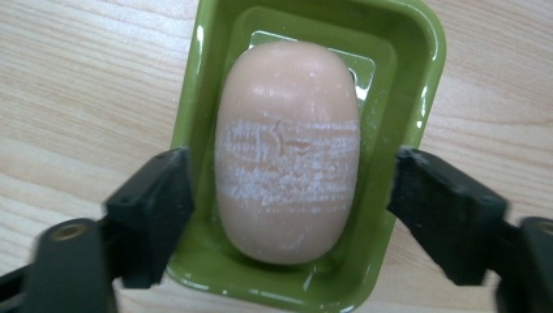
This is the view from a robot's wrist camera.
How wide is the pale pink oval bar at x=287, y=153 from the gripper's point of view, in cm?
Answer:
4.3 cm
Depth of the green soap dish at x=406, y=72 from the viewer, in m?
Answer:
0.113 m
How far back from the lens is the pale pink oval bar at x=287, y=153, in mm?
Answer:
79 mm
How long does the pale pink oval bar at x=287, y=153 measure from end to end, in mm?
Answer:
67 mm
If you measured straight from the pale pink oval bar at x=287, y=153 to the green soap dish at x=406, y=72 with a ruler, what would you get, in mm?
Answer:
68 mm
